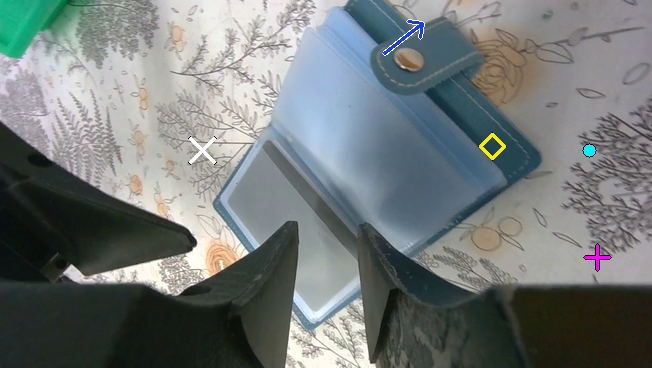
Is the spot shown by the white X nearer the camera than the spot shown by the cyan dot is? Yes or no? No.
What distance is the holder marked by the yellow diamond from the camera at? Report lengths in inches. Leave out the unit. 4.9
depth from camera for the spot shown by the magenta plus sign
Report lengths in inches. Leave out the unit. 4.7
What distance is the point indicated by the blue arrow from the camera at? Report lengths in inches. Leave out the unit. 5.3
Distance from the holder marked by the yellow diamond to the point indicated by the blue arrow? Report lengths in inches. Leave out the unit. 2.3
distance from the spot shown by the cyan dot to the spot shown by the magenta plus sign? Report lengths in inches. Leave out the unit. 1.6
